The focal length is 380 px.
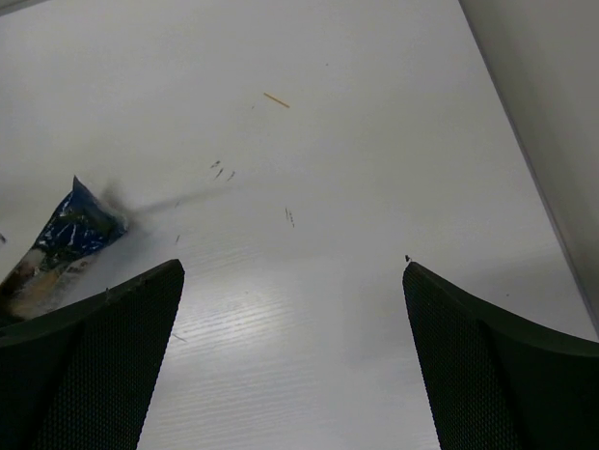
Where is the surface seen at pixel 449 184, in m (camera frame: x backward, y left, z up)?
(-0.360, -0.144, 0.039)

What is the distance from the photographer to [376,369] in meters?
0.34

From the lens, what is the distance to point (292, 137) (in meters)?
0.40

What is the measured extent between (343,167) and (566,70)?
0.21m

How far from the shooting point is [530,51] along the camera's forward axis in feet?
1.13

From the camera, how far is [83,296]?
393 mm

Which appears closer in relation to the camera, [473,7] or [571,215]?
[571,215]

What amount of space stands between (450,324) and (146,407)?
96 millimetres

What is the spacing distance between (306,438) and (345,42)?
1.305 ft

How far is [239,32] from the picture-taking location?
434mm

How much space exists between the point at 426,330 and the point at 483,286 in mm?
251

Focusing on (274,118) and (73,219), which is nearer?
(73,219)

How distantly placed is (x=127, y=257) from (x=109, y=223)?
0.04 metres

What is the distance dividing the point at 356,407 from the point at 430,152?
0.25 metres

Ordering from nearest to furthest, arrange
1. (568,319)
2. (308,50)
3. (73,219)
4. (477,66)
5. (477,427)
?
(477,427) → (568,319) → (73,219) → (477,66) → (308,50)

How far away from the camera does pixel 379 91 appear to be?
39.2 cm

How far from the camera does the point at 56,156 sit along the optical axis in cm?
43.6

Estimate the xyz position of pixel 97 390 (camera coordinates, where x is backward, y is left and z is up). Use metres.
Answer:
(-0.091, 0.049, -0.040)

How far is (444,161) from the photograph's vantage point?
366mm

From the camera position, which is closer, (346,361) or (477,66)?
(346,361)

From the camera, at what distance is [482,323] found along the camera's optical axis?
85 mm

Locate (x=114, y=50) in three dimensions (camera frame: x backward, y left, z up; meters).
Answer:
(-0.457, 0.225, 0.211)

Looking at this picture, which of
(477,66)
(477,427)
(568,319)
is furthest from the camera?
(477,66)
